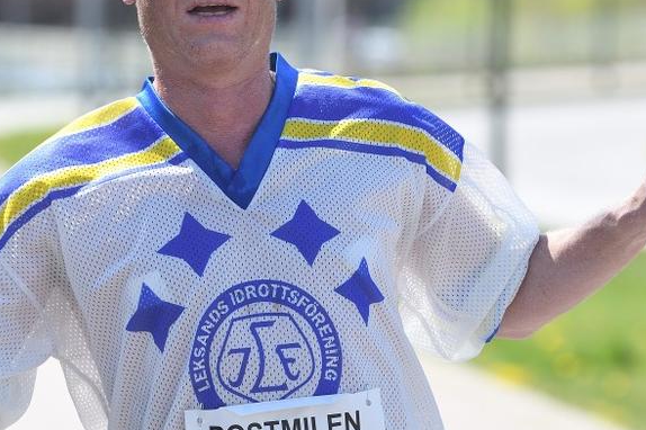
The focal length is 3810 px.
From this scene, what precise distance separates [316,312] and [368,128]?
50 centimetres

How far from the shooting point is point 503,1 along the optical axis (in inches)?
1691

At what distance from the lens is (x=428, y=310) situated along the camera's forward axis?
7.05 metres

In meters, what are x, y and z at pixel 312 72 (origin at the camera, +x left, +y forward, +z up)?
(0.02, 6.89, 0.26)

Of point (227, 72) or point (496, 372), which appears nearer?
point (227, 72)

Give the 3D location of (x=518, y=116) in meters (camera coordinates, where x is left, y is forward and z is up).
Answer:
(-3.79, 73.87, 1.91)

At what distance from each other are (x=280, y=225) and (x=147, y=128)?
0.38m

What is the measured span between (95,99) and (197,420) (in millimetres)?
54568

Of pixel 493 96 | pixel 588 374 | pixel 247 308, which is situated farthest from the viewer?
pixel 493 96

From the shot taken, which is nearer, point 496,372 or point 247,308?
point 247,308

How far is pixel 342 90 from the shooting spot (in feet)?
21.9

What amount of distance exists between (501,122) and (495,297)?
33.6 m

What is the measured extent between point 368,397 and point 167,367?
0.34 m

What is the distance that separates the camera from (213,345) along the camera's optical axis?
243 inches

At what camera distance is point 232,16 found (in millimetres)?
6405

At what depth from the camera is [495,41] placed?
41.8m

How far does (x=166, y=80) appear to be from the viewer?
21.6 feet

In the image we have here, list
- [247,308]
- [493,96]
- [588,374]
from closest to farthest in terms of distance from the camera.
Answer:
[247,308], [588,374], [493,96]

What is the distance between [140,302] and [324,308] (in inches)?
12.0

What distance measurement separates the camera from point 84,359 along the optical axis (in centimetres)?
668

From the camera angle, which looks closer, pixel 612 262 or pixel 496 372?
pixel 612 262

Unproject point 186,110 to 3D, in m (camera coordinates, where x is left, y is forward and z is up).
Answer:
(0.24, 6.55, 0.18)

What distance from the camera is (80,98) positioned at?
65.0m
